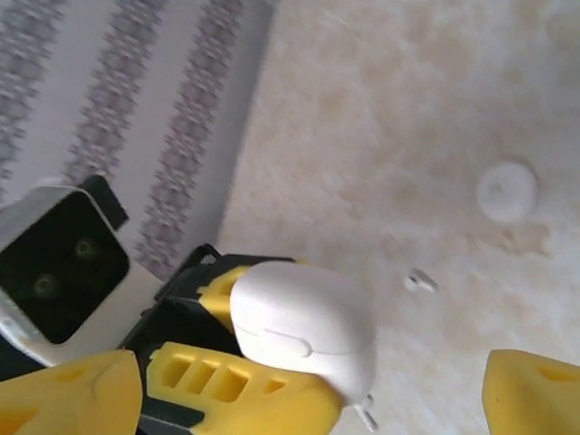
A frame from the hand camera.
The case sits 13.5 centimeters from the camera.
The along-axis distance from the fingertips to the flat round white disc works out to 28.5 centimeters.
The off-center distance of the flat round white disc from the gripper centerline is 16.0 centimeters to the right.
